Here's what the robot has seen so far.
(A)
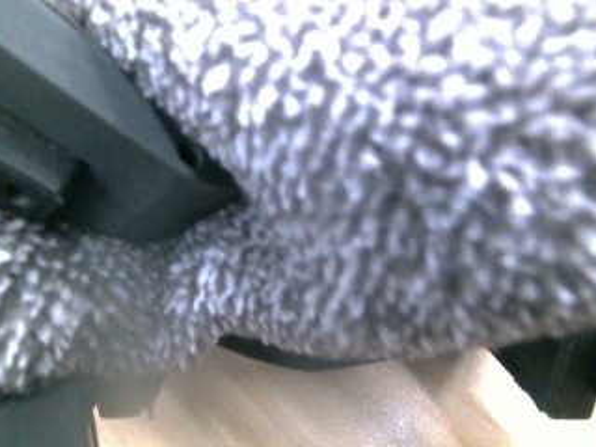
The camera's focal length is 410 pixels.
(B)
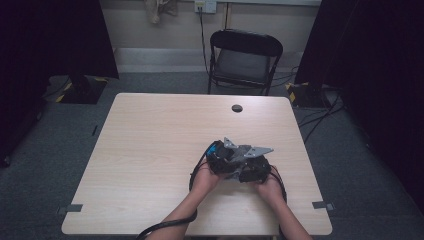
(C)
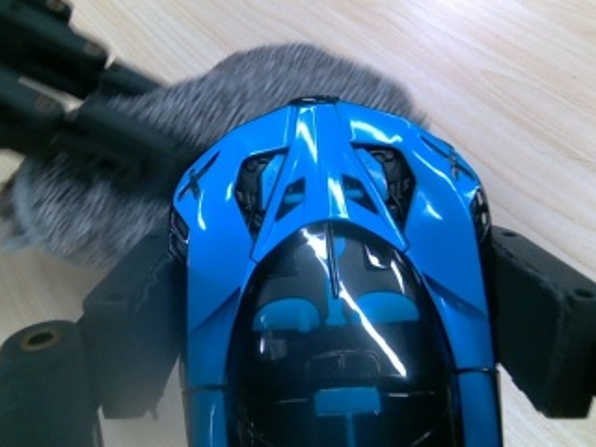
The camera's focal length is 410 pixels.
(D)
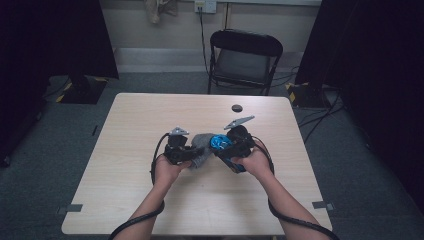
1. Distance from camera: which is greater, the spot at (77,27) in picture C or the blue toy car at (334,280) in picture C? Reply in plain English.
Of the spot at (77,27) in picture C and the blue toy car at (334,280) in picture C, the more distant from the viewpoint is the spot at (77,27) in picture C.
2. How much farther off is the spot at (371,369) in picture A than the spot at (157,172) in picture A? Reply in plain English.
Along the viewing axis, the spot at (371,369) in picture A lies beyond the spot at (157,172) in picture A by 59 millimeters.
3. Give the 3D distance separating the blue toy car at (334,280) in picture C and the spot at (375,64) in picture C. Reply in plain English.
Taking depth into account, the blue toy car at (334,280) in picture C and the spot at (375,64) in picture C are 221 millimeters apart.
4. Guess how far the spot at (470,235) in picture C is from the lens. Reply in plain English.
From the lens, the spot at (470,235) in picture C is about 71 millimeters away.
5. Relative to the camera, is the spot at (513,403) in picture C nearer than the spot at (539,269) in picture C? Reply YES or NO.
NO
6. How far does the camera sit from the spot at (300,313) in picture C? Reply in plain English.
The spot at (300,313) in picture C has a depth from the camera of 67 millimeters.
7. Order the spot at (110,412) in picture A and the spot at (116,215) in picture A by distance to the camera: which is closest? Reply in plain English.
In the depth comparison of the spot at (110,412) in picture A and the spot at (116,215) in picture A, the closer one is the spot at (116,215) in picture A.
